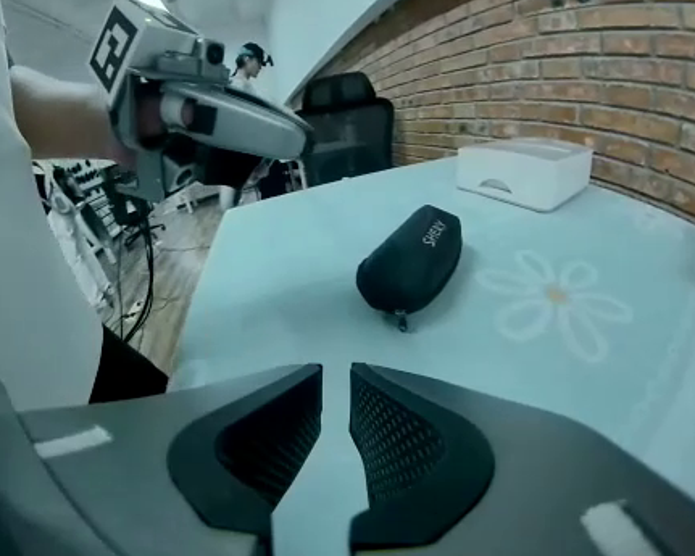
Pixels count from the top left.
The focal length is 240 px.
**Give the depth of pixel (474, 368) relative to the camera. Tell me briefly.**
Roughly 16.9 cm from the viewpoint.

**Give the depth of pixel (307, 473) relative to the camera. Tell me briefly.**
Roughly 12.9 cm from the viewpoint.

**Give the depth of pixel (391, 37) relative to the camera. Tell me briefly.**
Roughly 85.4 cm from the viewpoint.

**Give the depth of pixel (386, 303) relative to the camera. Tell me briefly.**
Roughly 19.4 cm from the viewpoint.

**Give the depth of pixel (184, 236) relative to the camera. Tell me briefly.**
Roughly 276.6 cm from the viewpoint.

**Give the depth of pixel (318, 360) relative to the camera. Tell me briefly.**
Roughly 19.7 cm from the viewpoint.

**Are the camera and pixel (183, 290) separated by more than 410 cm? (yes/no)**
No.

